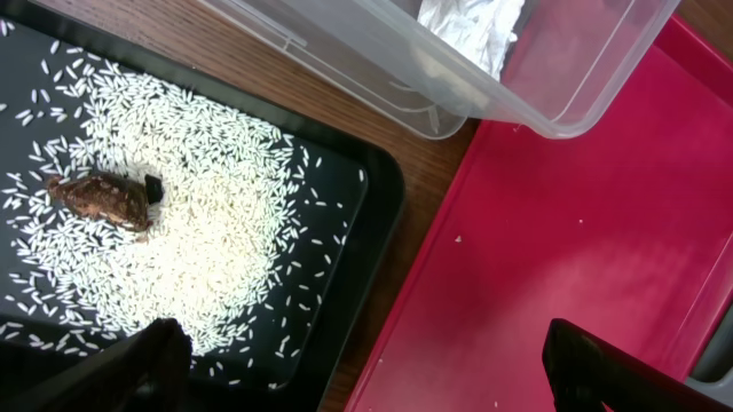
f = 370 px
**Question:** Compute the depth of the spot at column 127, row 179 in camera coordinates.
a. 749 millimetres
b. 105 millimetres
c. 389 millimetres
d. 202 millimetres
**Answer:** d

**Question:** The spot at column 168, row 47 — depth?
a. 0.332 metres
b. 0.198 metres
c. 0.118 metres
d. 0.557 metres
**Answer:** b

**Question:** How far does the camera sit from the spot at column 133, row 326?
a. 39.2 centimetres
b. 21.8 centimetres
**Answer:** b

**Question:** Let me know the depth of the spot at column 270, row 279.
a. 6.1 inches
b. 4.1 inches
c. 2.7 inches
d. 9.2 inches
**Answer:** d

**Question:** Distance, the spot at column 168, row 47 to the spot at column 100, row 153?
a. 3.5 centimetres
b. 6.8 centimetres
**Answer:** b

